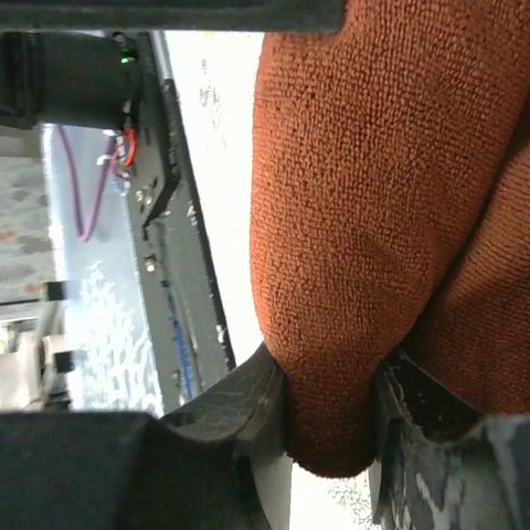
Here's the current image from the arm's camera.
Would lining up on the brown cloth at (528, 155) mean heading right?

Yes.

